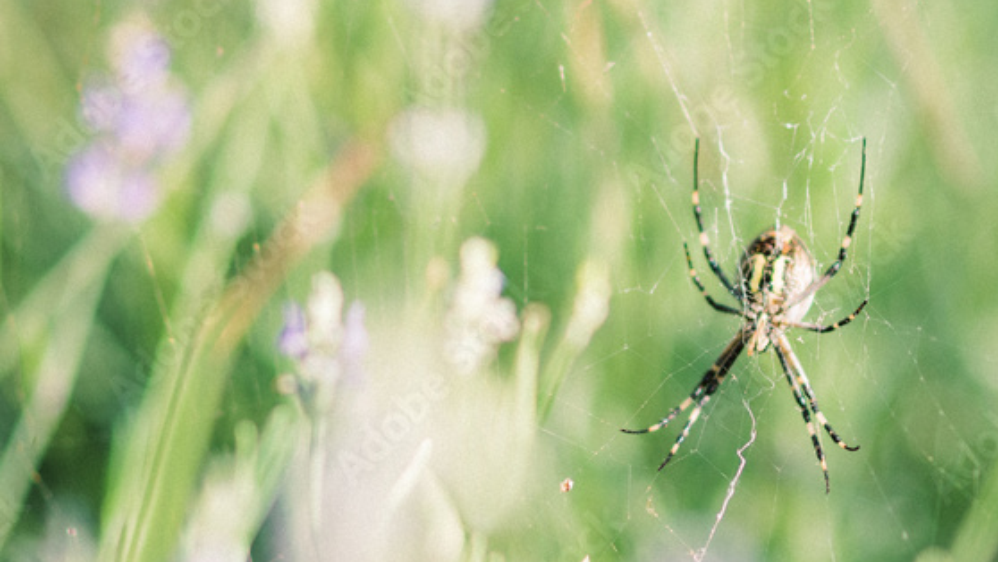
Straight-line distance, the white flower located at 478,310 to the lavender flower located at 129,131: 0.09 meters.
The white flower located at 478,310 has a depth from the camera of 0.20 meters.
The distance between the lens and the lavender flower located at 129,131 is 0.26 meters.
